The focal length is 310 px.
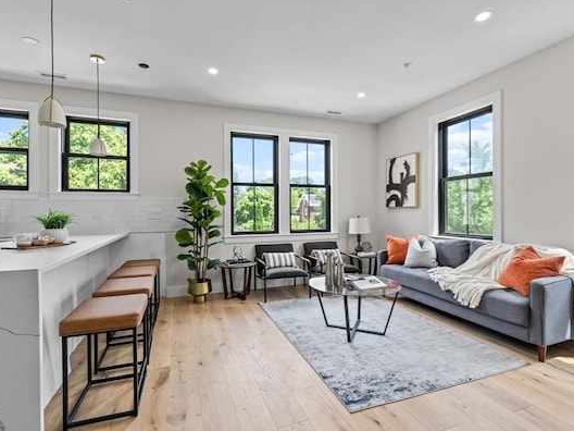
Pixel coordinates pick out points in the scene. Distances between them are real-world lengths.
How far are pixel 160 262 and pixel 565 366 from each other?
13.5ft

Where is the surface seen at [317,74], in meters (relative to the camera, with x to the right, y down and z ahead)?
(0.36, -1.68, 3.64)

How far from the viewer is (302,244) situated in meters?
5.14

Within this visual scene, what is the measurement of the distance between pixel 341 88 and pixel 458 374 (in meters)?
3.39

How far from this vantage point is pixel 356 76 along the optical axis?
12.2 ft

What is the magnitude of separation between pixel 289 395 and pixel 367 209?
4.09m

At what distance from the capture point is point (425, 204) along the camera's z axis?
15.3ft

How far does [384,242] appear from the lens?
5.67m

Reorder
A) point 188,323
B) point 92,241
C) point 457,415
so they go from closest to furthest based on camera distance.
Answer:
point 457,415
point 92,241
point 188,323

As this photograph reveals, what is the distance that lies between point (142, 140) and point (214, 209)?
4.69 ft

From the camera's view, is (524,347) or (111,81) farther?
(111,81)

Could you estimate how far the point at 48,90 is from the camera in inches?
151

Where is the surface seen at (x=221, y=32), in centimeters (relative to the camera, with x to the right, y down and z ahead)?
(-60, -166, 275)

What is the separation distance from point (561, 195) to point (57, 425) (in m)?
4.39

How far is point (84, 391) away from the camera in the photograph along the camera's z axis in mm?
2002

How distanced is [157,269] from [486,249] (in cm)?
367

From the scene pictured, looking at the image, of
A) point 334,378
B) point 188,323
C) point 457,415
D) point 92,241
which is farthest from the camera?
point 188,323

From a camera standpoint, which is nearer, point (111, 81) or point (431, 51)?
point (431, 51)

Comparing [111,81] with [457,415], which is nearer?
[457,415]

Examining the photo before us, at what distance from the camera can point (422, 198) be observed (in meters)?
4.72

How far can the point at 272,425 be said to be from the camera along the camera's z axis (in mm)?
1754

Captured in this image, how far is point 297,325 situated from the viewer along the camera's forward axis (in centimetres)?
323

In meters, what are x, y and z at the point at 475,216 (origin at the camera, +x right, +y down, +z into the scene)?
(2.42, 0.00, 4.01)
